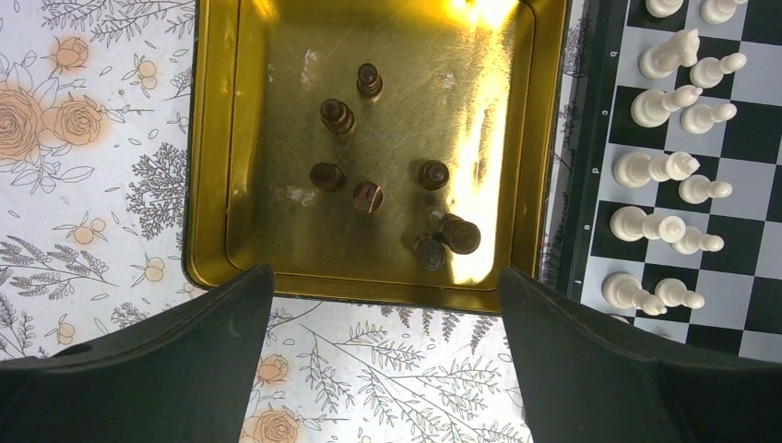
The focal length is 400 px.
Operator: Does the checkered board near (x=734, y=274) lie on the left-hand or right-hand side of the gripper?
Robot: right
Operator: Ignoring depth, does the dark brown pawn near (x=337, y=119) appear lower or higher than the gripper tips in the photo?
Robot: higher
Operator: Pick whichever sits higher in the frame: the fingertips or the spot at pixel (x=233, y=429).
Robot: the fingertips
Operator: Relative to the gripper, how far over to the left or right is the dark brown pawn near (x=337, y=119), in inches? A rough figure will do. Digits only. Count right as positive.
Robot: -1
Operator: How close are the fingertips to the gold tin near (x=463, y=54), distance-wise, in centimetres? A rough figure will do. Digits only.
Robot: 14
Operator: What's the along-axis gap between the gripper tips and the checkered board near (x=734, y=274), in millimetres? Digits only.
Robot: 40
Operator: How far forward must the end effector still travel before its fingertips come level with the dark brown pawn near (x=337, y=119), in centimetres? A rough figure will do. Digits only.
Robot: 8
